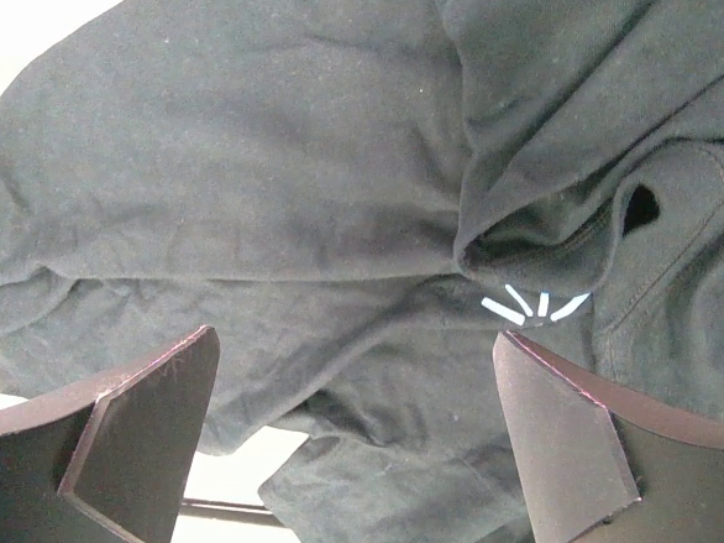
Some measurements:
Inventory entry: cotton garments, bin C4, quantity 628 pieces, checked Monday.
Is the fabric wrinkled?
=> Yes, the fabric has folds and wrinkles.
Given 7.9 in, is the spot at pixel (105,457) nearer the camera than that?
=> Yes.
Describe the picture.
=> A rumpled dark garment with small white marks lies on a pale surface, with two gripper fingers reaching in from the bottom corners.
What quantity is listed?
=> 628 pieces
Quick one: depth of the spot at pixel (218,345) (inches)? Digits only.
=> 5.9
Can you tell if the black cloth tee seen at (272,167) is more than 20 in away from the camera?
=> No.
